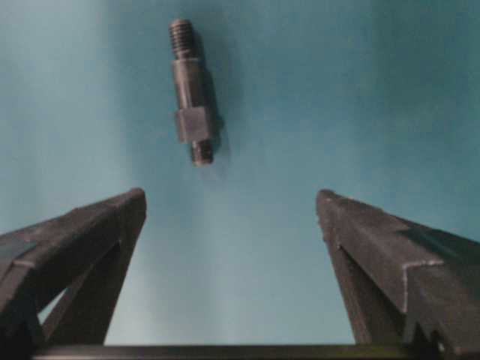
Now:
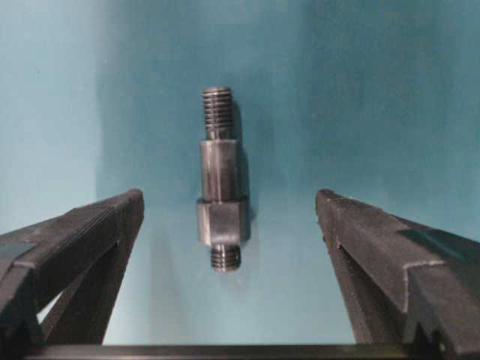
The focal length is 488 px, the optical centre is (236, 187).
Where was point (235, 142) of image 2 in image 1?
[197, 60]
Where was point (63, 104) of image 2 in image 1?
[67, 50]
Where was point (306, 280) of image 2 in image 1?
[273, 173]
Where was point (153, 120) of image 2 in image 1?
[135, 54]
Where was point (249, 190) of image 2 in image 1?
[217, 103]
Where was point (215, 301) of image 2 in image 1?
[202, 198]
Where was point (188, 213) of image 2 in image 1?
[172, 126]
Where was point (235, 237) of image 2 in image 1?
[206, 134]
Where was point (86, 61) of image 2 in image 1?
[80, 14]
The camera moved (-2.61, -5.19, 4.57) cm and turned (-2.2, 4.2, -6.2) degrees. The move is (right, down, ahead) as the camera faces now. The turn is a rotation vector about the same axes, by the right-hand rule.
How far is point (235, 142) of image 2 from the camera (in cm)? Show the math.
Match in image 1: (197, 60)
Lens distortion: small
Corrected for the turn = (197, 60) rotated by (2.2, -4.2, 6.2) degrees = (175, 33)
Shift in y = 33 - 142 = -109 px
Pixels from centre = 33 - 187 = -154 px
Depth = (focal length * move down - pixels from centre * move ahead) / shift = (488 * (-5.19) - (-154) * 4.57) / (-109) = (-2532.72 - (-703.78)) / (-109) = -1828.94 / (-109) = 16.8 cm
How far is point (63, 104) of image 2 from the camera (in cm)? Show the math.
Match in image 1: (67, 50)
Lens distortion: small
Corrected for the turn = (67, 50) rotated by (2.2, -4.2, 6.2) degrees = (41, 5)
Shift in y = 5 - 104 = -99 px
Pixels from centre = 5 - 187 = -182 px
Depth = (focal length * move down - pixels from centre * move ahead) / shift = (488 * (-5.19) - (-182) * 4.57) / (-99) = (-2532.72 - (-831.74)) / (-99) = -1700.98 / (-99) = 17.2 cm
